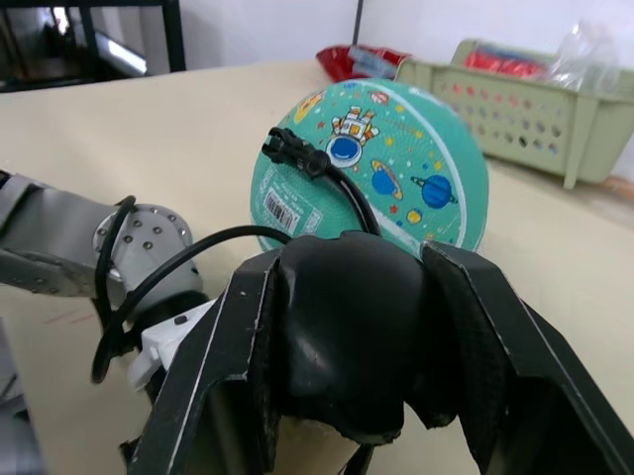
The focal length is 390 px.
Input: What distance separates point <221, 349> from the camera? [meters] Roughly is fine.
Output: 0.06 meters.
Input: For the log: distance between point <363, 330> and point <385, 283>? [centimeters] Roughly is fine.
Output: 1 centimeter.
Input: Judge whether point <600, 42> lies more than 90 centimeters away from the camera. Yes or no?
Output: No.
